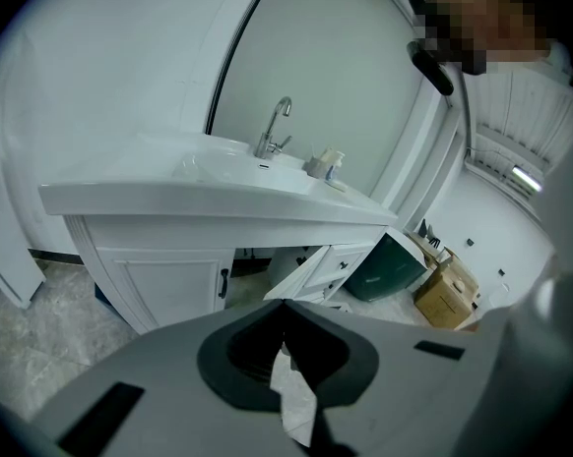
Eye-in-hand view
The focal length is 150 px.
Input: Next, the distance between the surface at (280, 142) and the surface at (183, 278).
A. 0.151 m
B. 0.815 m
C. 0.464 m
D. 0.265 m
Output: B
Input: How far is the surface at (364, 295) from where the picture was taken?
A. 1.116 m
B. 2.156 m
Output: A
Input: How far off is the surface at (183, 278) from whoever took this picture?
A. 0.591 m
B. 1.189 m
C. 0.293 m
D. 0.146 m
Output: C
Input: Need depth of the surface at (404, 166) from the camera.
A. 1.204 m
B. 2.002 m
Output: A
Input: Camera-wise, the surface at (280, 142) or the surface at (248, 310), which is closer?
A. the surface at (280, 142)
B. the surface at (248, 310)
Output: B
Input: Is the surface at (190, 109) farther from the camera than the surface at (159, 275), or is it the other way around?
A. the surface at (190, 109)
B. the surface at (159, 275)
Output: A
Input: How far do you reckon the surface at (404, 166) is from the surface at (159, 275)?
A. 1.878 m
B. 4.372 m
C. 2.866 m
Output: A
